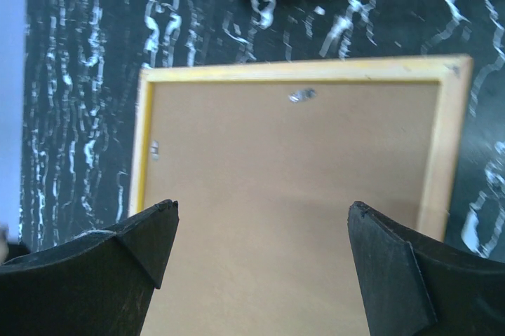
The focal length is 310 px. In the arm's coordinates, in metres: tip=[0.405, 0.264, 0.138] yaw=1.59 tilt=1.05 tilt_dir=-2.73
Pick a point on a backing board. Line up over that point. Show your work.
Backing board: pixel (266, 161)
Where the gripper would land: (344, 198)
Gap right in the picture ≈ -0.072 m
Gap up in the picture ≈ 0.033 m
Picture right, in the arm's axes = (cos(yaw), sin(yaw)) = (cos(1.59), sin(1.59)) = (-0.019, 1.000)
Picture up, in the arm's axes = (-sin(yaw), cos(yaw)) = (-1.000, -0.019)
Move = gap right × picture right + gap up × picture up = -0.072 × (-0.019, 1.000) + 0.033 × (-1.000, -0.019) = (-0.032, -0.073) m
New position = tip + move = (0.405, 0.264) + (-0.032, -0.073) = (0.373, 0.191) m
Distance to move = √((-0.032)² + (-0.073)²) = 0.080 m
Already lined up (within 0.02 m)? 0.080 ≥ 0.02, so no
